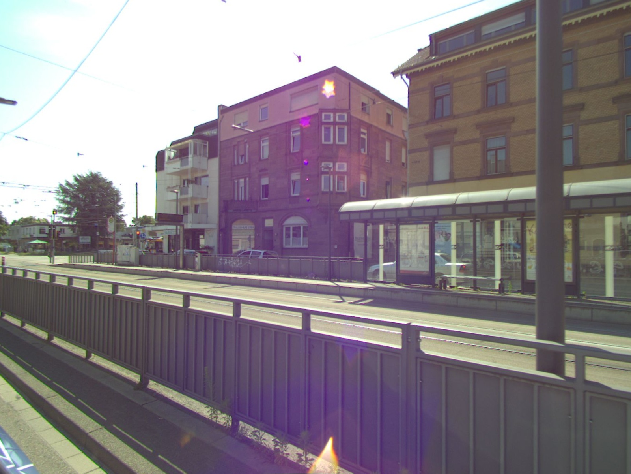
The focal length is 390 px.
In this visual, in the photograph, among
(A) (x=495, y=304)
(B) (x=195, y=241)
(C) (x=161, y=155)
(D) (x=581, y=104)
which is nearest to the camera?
(D) (x=581, y=104)

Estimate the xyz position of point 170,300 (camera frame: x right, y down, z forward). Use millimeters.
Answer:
(-4462, 1891, 12024)

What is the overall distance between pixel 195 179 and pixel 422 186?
25130mm

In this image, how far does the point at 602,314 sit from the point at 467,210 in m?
3.91

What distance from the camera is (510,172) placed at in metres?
21.1

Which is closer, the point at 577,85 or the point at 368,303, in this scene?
the point at 577,85

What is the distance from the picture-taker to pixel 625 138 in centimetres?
1819

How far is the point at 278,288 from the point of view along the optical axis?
601 inches

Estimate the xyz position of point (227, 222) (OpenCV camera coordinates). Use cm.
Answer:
(-770, -120, 3418)

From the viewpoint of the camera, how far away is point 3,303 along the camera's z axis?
7.36 metres

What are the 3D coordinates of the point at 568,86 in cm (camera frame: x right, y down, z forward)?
(108, -62, 170)

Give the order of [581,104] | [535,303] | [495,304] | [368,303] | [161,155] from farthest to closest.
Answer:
1. [161,155]
2. [368,303]
3. [495,304]
4. [535,303]
5. [581,104]

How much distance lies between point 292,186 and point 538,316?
79.1ft

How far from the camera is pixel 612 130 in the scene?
18.5 m

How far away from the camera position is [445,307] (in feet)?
35.4

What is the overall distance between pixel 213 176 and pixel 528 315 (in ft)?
109

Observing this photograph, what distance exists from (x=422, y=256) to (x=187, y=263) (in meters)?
15.0

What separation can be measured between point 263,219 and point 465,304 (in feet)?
80.7

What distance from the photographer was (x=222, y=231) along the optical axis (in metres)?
33.9

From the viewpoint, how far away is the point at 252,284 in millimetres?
16211

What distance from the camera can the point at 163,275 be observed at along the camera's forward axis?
20805 millimetres

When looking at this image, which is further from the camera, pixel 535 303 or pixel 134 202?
pixel 134 202

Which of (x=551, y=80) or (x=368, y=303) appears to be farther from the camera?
(x=368, y=303)
